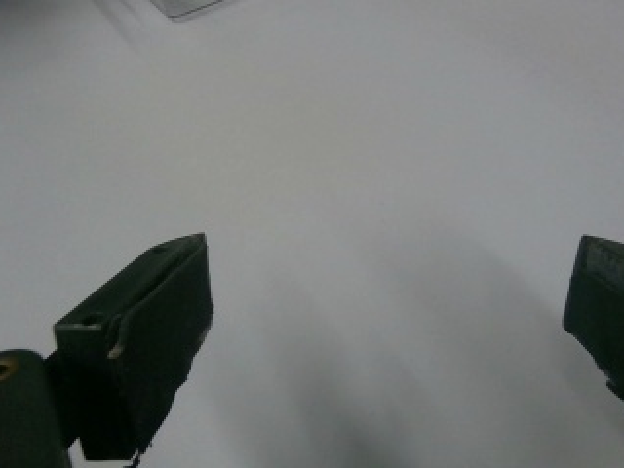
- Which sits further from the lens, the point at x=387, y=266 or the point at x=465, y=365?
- The point at x=387, y=266.
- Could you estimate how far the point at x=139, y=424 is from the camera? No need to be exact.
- 67 millimetres.
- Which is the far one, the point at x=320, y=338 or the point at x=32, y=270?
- The point at x=32, y=270.
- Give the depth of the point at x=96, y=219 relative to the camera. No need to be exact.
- 217 millimetres.
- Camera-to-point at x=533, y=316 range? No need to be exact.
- 151 millimetres.
